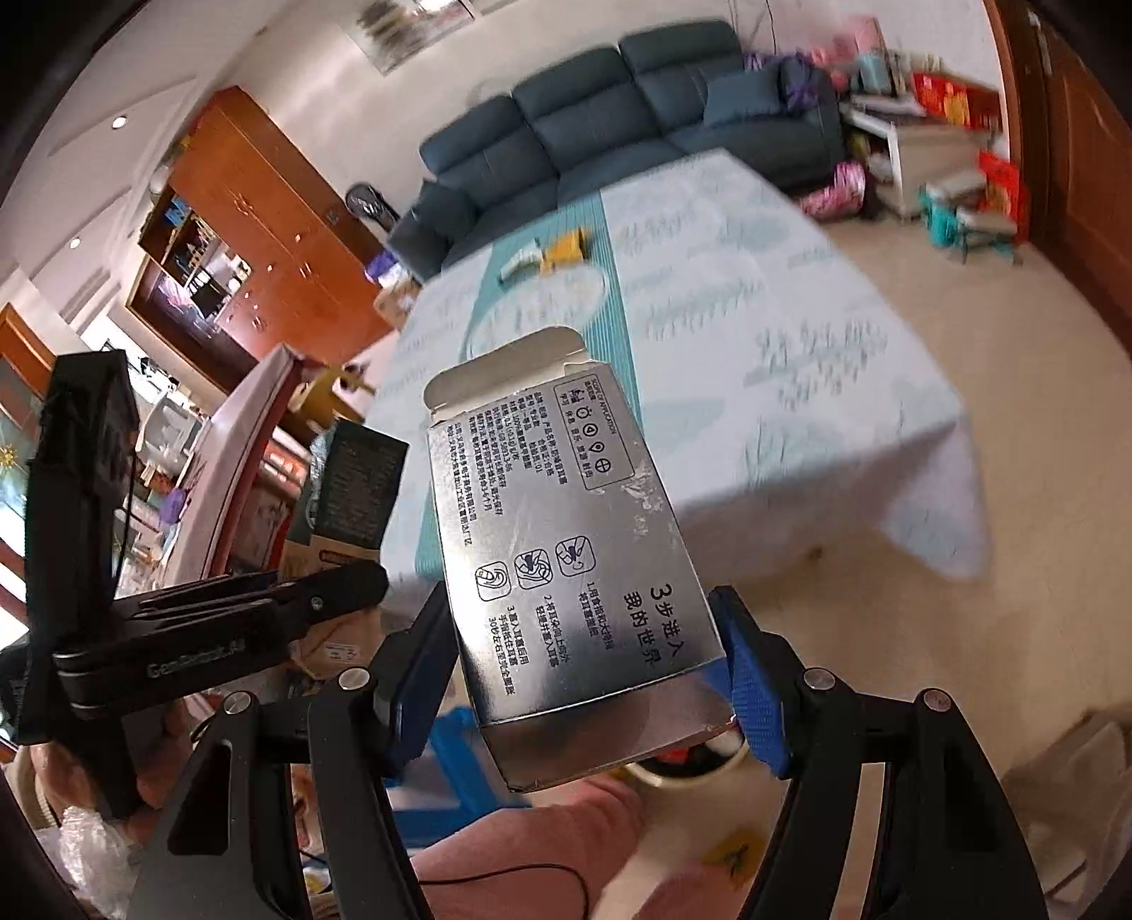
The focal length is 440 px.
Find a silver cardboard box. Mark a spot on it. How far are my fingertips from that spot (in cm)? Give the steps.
Where the fingertips would meet: at (587, 603), depth ~ 12.9 cm
Silver cardboard box: at (591, 650), depth ~ 9.6 cm
Ahead = object depth - fingertip depth = 9.6 - 12.9 = -3.3 cm
Right of the fingertips ~ 0.1 cm
Down from the fingertips ~ 0.2 cm
Total distance = sqrt(ahead**2 + right**2 + down**2) = sqrt((-3.3)**2 + 0.1**2 + 0.2**2) = 3.3 cm
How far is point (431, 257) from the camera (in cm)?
177.6
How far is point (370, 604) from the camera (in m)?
0.161
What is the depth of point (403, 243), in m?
1.671
